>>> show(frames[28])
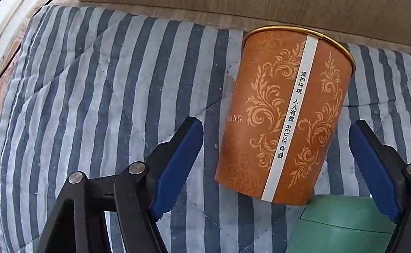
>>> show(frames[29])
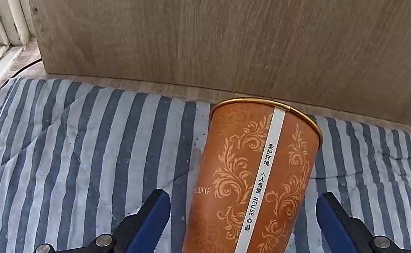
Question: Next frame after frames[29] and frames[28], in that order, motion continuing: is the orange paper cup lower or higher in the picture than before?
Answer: Higher

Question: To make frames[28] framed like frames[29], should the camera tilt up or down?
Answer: Up

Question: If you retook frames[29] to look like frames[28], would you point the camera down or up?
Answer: Down

